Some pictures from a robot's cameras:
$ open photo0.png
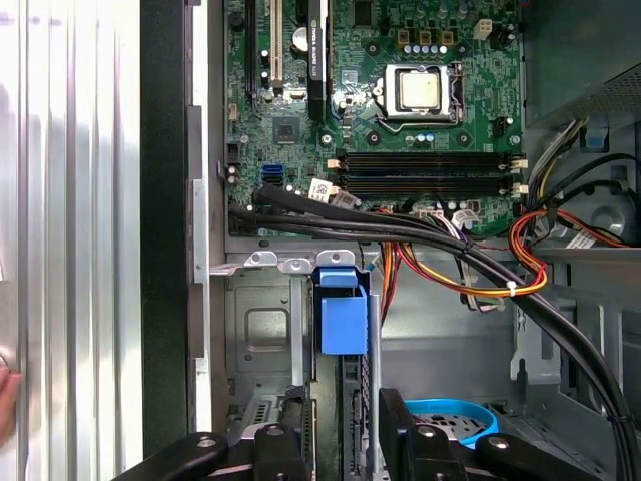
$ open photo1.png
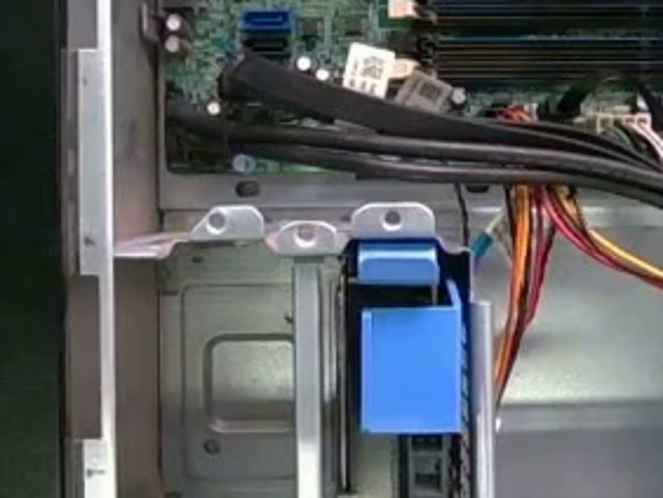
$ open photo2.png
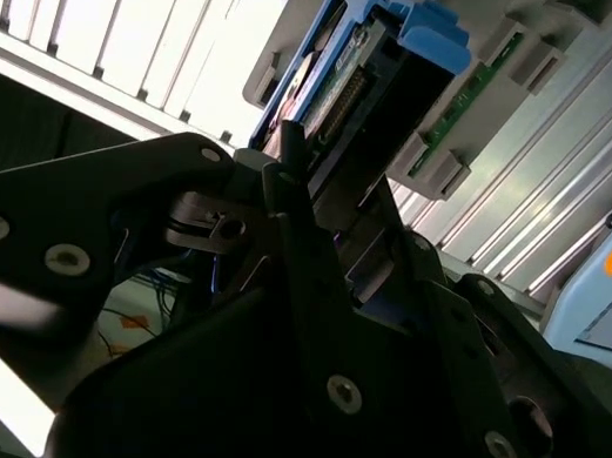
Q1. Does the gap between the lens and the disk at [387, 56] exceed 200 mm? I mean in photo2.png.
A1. Nope

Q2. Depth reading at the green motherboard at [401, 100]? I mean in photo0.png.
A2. 322 mm

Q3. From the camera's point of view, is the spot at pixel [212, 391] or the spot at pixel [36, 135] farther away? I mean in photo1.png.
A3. The spot at pixel [212, 391]

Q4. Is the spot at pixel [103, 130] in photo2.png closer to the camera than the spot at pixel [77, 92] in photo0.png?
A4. Nope

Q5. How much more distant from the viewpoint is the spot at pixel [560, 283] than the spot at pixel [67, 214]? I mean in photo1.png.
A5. 168 mm

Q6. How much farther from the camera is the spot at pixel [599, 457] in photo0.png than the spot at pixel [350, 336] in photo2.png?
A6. 167 mm

